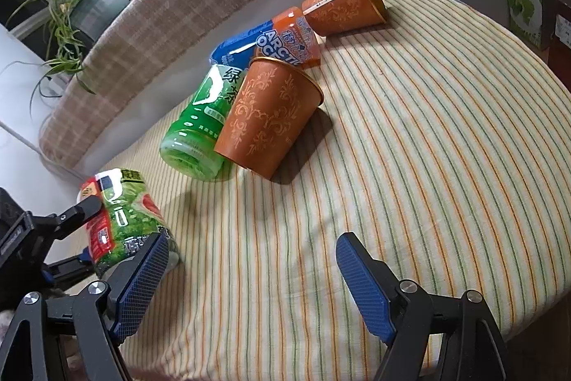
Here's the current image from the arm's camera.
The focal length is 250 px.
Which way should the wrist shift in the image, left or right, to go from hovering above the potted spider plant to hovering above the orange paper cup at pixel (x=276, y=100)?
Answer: right
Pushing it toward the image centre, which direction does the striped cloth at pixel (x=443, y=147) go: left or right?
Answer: left
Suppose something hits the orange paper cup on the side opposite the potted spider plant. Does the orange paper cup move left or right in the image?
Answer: left
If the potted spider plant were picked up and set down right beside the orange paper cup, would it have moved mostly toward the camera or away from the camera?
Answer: toward the camera
